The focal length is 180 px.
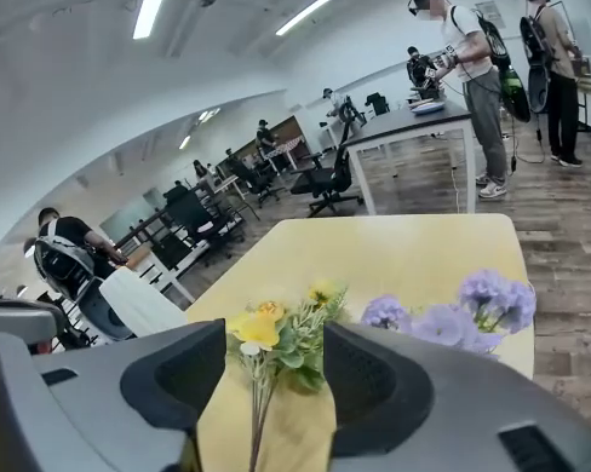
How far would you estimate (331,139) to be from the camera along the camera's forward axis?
5.219m

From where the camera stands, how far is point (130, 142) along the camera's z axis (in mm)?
2010

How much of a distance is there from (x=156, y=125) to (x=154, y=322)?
11.529ft

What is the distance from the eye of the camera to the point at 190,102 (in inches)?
103.90

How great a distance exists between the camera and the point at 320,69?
3.919 m

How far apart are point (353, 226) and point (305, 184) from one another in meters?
1.434

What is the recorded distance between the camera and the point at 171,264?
2649 mm

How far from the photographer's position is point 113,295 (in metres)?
0.175

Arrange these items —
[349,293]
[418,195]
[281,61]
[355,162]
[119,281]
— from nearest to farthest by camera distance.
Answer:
[119,281]
[349,293]
[355,162]
[418,195]
[281,61]

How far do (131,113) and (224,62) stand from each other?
2.588 metres

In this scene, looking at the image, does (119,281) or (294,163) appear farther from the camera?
(294,163)

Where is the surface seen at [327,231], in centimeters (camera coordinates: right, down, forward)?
(8.7, -1.1, 49.8)

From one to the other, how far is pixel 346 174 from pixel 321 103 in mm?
4285

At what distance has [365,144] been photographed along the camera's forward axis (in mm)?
1093

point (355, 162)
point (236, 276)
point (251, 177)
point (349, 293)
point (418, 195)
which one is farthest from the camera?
point (251, 177)

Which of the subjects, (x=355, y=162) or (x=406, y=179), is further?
(x=406, y=179)

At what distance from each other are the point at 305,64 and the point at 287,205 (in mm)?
4260

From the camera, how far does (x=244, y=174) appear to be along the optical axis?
3.254m

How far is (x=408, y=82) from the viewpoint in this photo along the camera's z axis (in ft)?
10.714

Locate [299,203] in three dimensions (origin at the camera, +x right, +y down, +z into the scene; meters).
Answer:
(0.073, -0.511, 2.918)

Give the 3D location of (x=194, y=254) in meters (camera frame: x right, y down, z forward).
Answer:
(-1.787, 0.348, 2.961)

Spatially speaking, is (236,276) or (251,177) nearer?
(236,276)

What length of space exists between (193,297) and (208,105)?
3542 millimetres
